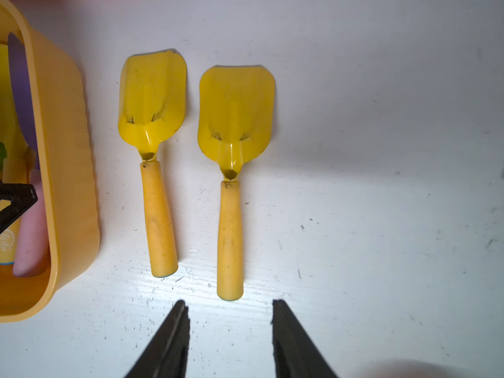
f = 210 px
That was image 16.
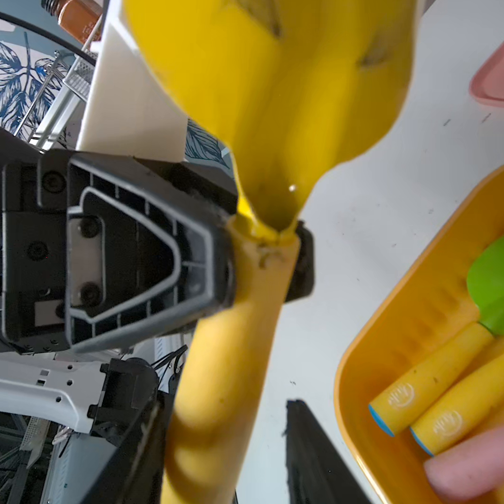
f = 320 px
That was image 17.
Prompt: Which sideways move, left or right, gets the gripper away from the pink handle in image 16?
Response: right

